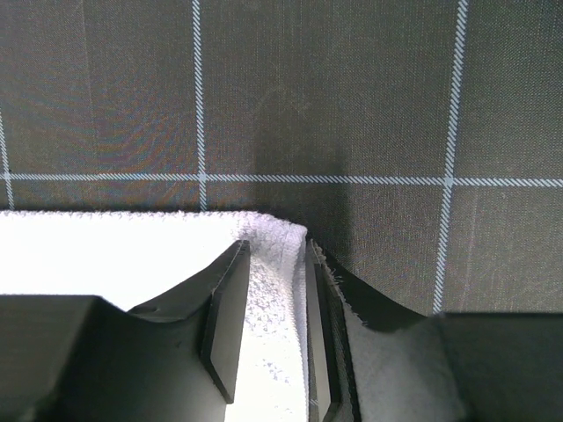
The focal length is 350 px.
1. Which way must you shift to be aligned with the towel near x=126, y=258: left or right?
left
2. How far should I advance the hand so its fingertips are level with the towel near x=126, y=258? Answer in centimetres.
0.6
